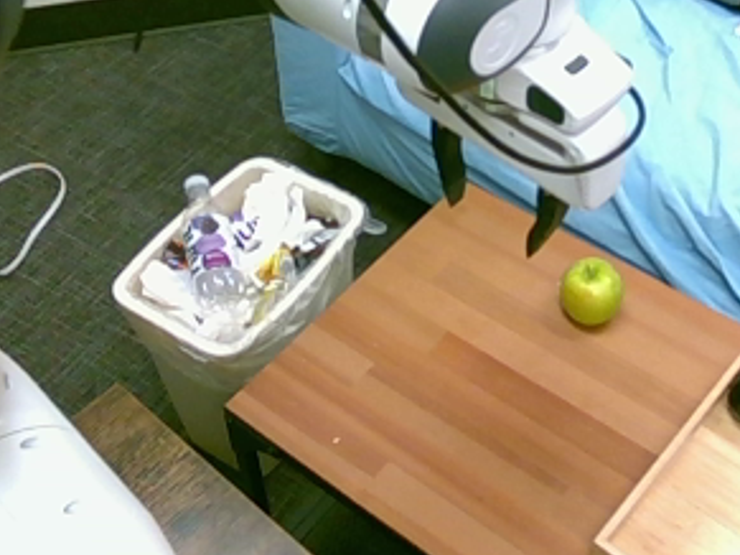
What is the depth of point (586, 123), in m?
0.70
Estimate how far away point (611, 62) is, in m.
0.70
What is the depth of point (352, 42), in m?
0.64
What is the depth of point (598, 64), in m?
0.69
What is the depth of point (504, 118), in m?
0.76
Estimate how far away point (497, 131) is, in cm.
77.0
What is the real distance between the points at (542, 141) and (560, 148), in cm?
1.6
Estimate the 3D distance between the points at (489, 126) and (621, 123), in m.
0.11
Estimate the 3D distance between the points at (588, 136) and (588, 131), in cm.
0.4
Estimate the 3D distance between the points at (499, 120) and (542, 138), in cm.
4.2
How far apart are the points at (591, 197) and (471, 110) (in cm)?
11.8
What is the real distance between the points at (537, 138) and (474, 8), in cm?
18.5
